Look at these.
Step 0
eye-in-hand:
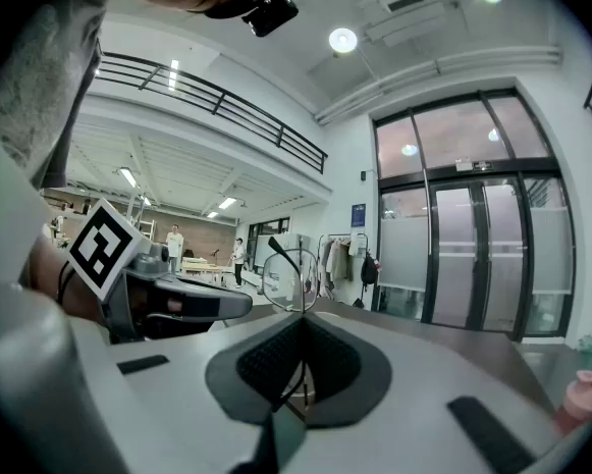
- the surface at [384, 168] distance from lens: 8.9 feet
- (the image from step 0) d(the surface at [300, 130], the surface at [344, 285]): 11.4 feet
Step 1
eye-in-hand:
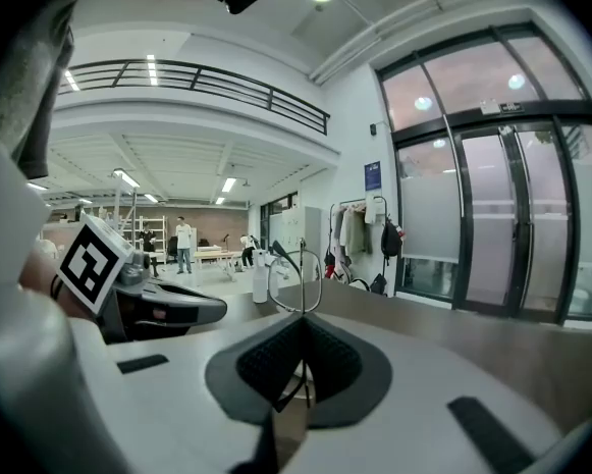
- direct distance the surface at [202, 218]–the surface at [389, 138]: 23.0 feet
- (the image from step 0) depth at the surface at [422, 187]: 7.0 feet
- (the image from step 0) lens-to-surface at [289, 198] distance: 13.9 feet
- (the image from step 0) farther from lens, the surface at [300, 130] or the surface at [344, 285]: The surface at [300, 130]
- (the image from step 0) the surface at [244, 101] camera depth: 7.1 feet
